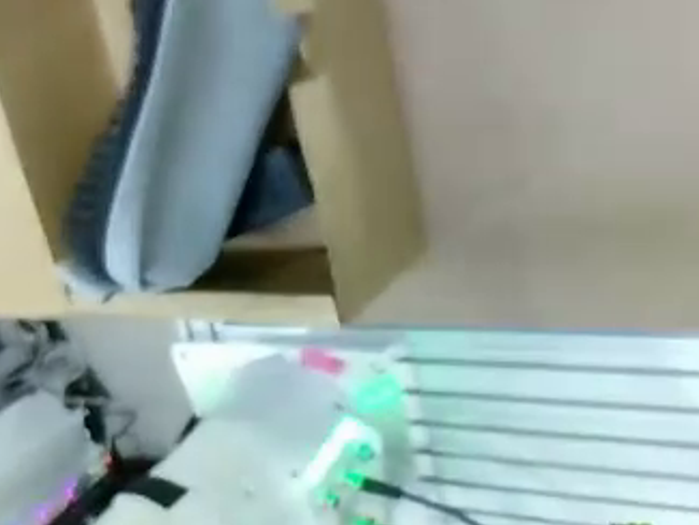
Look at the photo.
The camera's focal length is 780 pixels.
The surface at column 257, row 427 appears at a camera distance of 24.2 inches.
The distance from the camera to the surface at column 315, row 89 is 12.1 inches.
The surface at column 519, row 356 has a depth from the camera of 22.3 inches.
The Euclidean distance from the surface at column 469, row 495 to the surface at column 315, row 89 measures 17.4 inches.
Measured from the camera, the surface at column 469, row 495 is 25.2 inches away.
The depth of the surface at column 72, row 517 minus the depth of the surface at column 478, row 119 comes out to 63.3 inches.
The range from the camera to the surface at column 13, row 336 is 81.1 inches.
